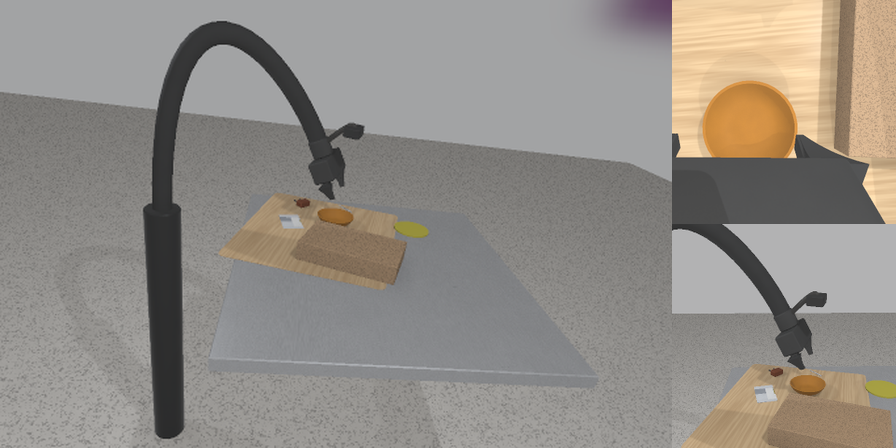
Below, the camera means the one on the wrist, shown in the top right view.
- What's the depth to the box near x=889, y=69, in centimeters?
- 21.1 cm
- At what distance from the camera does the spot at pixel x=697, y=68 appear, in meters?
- 0.240 m
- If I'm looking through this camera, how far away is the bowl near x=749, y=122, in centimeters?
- 24.2 cm
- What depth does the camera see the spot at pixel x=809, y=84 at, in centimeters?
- 25.1 cm
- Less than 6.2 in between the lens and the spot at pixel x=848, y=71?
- nope
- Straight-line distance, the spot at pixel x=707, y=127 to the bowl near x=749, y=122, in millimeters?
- 47 mm
